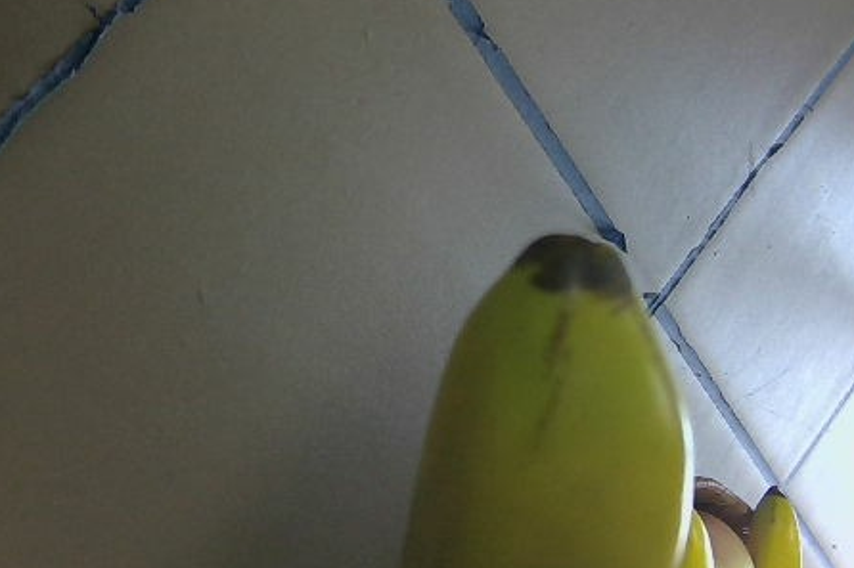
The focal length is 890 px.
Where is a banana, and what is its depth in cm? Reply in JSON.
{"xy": [776, 528], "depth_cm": 67.0}
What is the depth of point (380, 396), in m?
0.45
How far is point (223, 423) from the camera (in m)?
0.39
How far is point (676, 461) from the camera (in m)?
0.12
